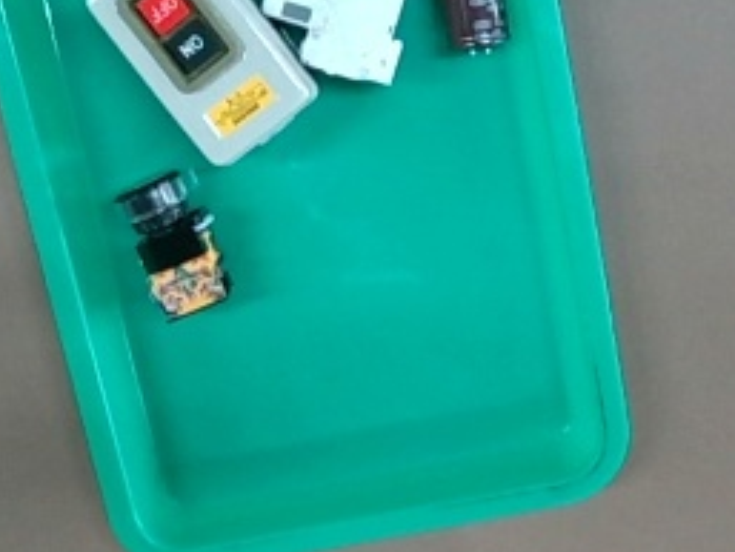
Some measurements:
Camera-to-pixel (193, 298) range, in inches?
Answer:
21.2
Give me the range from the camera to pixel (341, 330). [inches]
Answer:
22.2
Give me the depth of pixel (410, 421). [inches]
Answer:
22.7
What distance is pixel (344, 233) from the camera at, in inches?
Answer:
21.8
